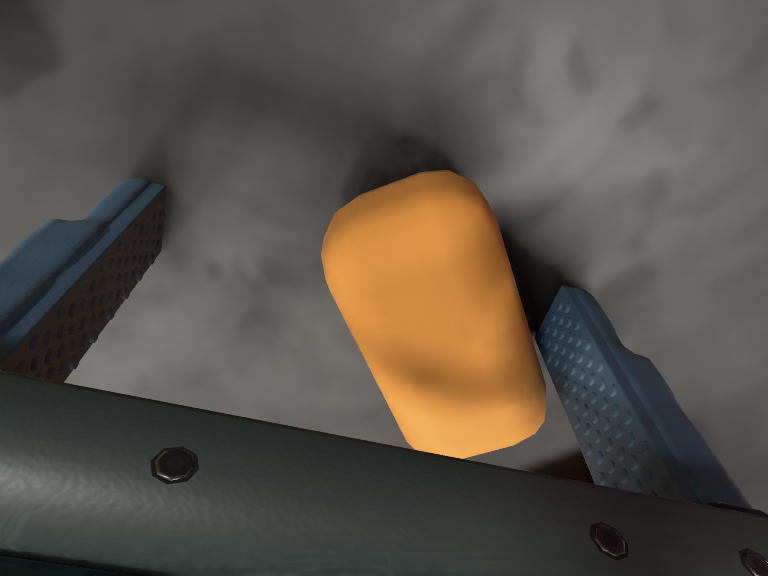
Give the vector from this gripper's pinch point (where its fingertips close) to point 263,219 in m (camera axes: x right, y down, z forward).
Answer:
(-0.027, -0.013, -0.008)

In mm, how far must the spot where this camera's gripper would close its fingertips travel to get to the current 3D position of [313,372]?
42

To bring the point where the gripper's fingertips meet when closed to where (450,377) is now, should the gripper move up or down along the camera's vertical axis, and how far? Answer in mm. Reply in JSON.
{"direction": "down", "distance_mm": 27}

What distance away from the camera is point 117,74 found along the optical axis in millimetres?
125

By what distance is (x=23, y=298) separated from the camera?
0.290 ft

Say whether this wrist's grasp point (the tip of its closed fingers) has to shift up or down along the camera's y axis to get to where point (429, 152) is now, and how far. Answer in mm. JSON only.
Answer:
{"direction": "up", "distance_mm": 28}

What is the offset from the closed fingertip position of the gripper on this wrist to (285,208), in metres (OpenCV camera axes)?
(-0.021, -0.015, -0.010)

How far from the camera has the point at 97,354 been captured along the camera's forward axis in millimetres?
167

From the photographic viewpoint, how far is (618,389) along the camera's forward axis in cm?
11.9

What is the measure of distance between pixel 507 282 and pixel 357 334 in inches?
1.44

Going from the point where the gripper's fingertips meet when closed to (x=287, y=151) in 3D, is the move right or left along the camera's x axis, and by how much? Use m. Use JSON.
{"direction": "left", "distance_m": 0.019}

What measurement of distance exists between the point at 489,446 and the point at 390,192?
0.071 metres

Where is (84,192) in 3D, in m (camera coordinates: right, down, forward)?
(-0.078, -0.025, 0.140)

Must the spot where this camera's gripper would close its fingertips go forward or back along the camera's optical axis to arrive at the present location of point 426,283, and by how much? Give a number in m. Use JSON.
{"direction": "back", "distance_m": 0.038}

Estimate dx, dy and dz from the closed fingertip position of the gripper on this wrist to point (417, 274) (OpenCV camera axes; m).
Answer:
(0.012, 0.003, -0.039)

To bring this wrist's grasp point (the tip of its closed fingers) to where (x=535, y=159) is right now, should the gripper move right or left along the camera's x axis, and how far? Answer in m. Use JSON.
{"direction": "right", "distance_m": 0.043}

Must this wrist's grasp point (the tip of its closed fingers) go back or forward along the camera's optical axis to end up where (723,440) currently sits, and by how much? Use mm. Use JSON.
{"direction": "forward", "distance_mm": 37}

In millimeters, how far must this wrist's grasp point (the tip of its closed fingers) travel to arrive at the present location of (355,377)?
40

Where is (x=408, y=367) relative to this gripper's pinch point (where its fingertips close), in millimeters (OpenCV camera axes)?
(11, 24, -26)

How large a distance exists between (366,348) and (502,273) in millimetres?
36
